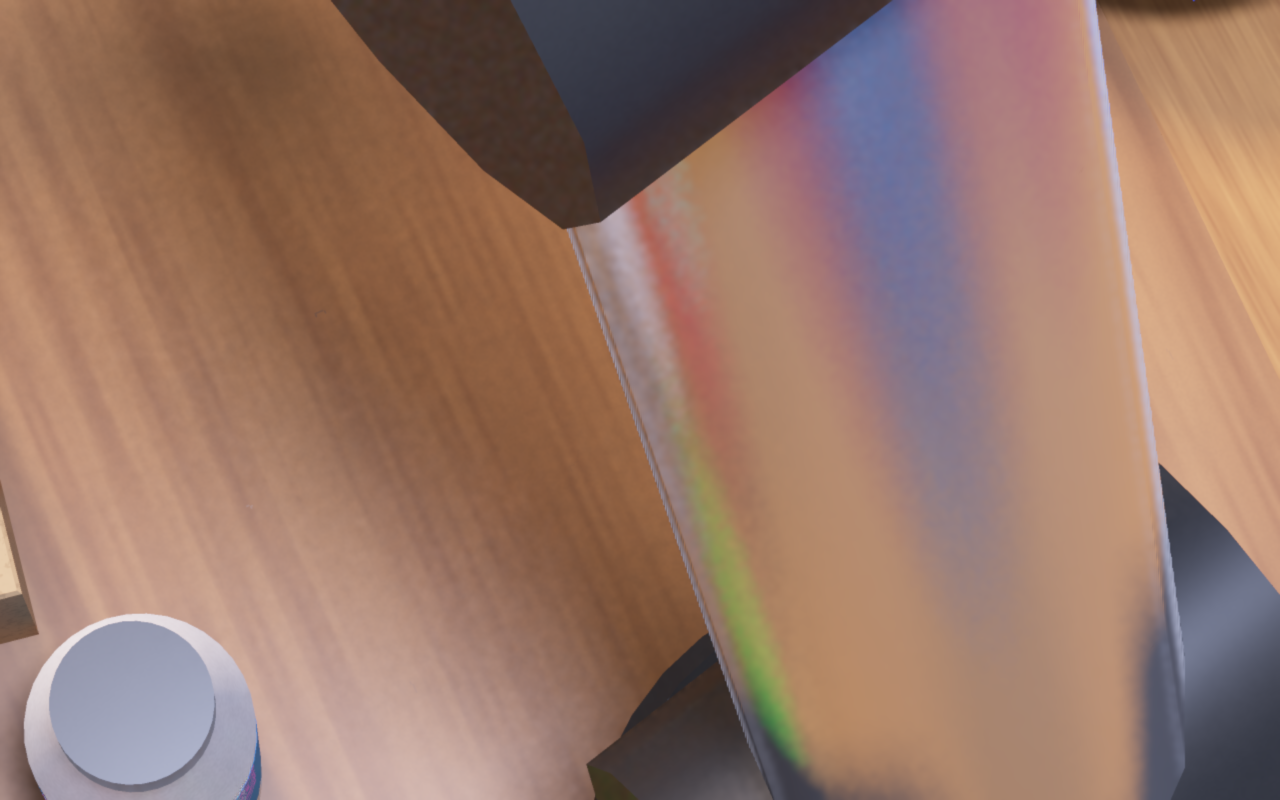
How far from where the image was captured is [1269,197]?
41.28 inches

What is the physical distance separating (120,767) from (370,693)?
0.447ft

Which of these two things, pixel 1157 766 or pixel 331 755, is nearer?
pixel 1157 766

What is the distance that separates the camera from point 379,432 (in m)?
1.027

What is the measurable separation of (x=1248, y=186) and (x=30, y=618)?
10.86 inches

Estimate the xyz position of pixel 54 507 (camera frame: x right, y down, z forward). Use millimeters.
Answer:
(-122, 22, 1020)

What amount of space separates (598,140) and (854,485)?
154 mm

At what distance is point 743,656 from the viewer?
2.377ft

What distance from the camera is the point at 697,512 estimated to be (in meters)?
0.678

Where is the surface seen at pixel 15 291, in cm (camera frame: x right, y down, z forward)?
(-13.1, -2.3, 102.8)

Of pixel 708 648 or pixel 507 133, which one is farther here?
pixel 708 648

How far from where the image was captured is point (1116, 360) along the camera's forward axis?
0.662 m

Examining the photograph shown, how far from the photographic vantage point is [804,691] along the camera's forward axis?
716mm

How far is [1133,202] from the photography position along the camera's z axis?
1.046 meters

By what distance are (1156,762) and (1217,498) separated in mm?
262

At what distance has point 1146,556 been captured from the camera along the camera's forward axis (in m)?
0.720
